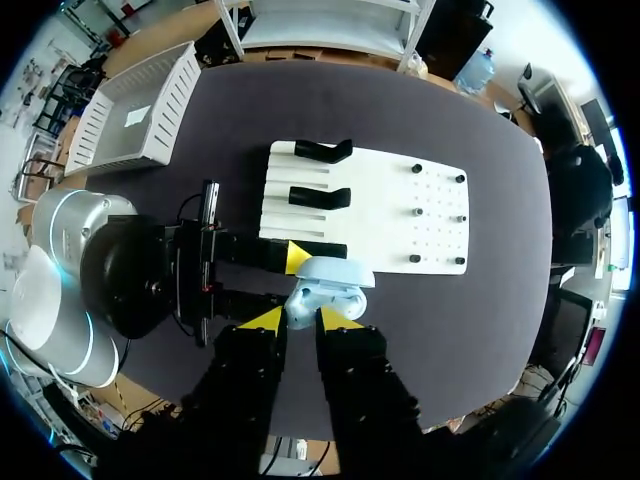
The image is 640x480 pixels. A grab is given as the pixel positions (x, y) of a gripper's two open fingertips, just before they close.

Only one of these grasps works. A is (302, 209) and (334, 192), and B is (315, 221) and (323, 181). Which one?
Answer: B

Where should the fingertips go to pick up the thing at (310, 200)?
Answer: [[317, 219], [320, 183]]

